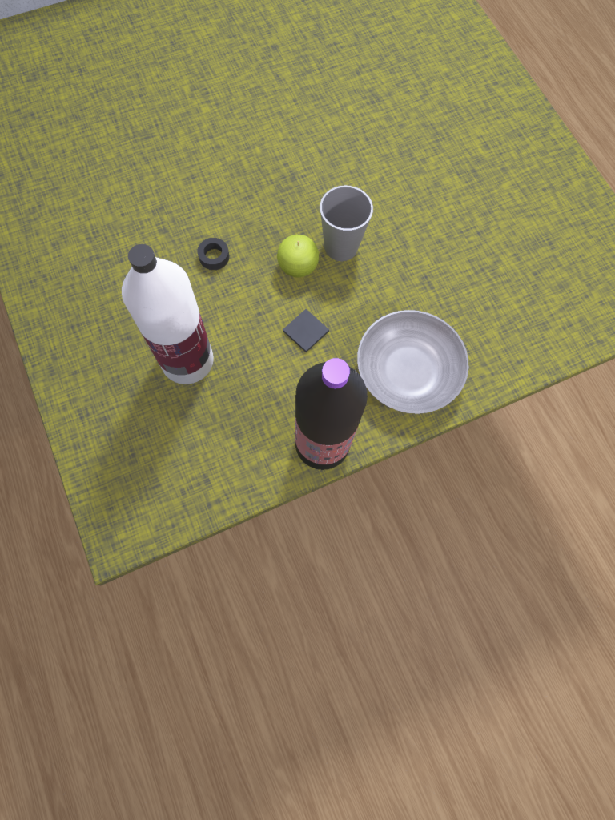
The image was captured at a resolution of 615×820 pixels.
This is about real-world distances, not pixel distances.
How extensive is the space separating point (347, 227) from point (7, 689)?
145.7 centimetres

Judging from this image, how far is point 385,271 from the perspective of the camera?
103.8 cm

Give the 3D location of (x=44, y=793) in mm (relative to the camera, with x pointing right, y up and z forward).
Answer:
(-662, -967, 1474)

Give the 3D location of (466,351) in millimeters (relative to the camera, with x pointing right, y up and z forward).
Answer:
(258, 96, 951)

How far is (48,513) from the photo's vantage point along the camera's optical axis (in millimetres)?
1688

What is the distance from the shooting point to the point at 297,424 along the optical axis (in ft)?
2.58

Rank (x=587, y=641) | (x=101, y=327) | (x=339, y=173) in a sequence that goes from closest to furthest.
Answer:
(x=101, y=327)
(x=339, y=173)
(x=587, y=641)

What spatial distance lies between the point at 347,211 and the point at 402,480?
0.94 metres

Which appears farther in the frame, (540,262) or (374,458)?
(540,262)

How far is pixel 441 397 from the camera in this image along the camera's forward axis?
945 mm

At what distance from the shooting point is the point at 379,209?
42.43 inches

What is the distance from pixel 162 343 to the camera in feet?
2.66

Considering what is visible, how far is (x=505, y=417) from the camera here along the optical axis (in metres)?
1.81

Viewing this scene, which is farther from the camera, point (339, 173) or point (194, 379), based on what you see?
point (339, 173)

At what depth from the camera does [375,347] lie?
978 mm

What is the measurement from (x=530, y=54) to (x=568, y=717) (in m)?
2.32

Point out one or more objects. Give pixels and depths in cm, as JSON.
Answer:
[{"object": "cup", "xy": [347, 215], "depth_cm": 101.7}, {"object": "bowl", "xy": [412, 361], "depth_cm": 98.1}]

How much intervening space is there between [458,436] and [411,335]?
873 millimetres
